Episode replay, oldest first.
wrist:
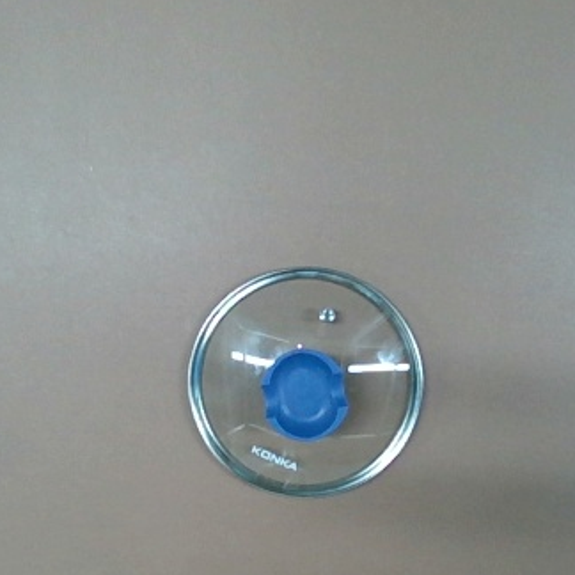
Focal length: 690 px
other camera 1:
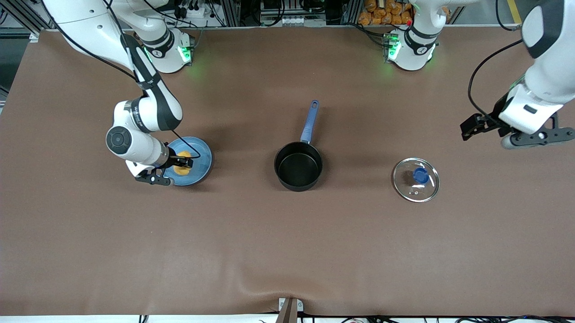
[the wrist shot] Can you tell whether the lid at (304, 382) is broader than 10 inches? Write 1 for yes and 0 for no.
0
